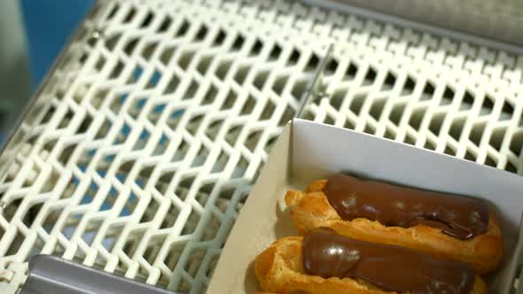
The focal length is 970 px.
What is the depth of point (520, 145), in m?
0.650
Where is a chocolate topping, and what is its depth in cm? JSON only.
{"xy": [405, 206], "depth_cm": 57.6}
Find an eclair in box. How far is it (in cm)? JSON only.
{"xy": [401, 218], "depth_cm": 57.5}
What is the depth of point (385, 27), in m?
0.710
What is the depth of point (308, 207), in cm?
58.0
